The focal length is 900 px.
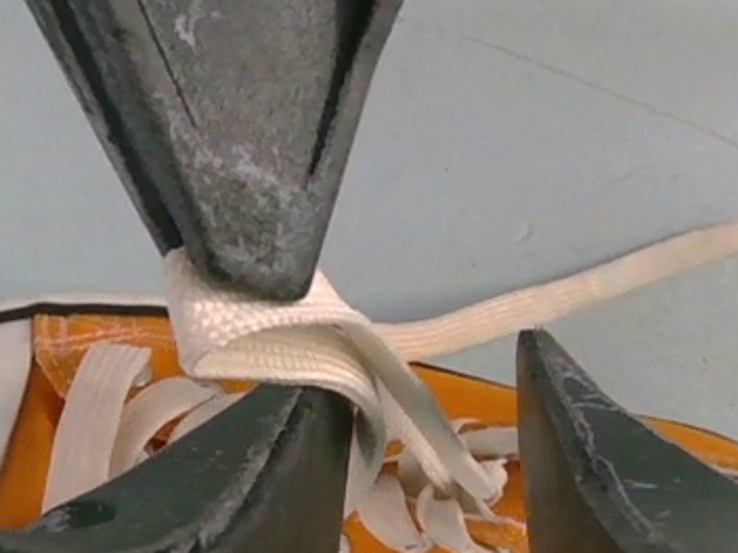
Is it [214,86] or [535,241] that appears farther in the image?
[535,241]

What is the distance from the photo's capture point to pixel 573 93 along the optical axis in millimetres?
306

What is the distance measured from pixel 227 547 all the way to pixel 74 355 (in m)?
0.144

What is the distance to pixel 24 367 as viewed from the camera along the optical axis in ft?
0.665

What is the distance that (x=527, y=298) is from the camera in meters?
0.278

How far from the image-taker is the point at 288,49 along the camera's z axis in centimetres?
9.8

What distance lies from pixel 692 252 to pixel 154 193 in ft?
0.782

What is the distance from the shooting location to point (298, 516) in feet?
0.351

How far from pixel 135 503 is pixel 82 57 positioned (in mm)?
45

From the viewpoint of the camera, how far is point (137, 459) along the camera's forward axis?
0.189m

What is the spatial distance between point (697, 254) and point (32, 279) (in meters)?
0.206

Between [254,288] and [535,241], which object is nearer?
[254,288]

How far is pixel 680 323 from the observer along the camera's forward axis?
28.5 centimetres

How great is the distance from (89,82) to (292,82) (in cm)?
2.1

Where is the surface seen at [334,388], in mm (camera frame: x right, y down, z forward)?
(-4, 15, 119)

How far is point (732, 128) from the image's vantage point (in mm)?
315

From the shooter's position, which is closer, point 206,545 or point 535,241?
point 206,545

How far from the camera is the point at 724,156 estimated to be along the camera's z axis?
31.1 cm

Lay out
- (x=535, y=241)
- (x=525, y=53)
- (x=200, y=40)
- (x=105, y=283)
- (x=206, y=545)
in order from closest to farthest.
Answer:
(x=206, y=545) < (x=200, y=40) < (x=105, y=283) < (x=535, y=241) < (x=525, y=53)

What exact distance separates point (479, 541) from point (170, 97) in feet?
0.413

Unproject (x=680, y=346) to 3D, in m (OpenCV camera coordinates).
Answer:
(0.100, 0.022, 0.283)

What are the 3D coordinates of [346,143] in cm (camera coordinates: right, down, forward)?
(-0.2, -1.5, 10.2)

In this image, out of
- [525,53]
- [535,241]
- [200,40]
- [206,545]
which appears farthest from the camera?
[525,53]
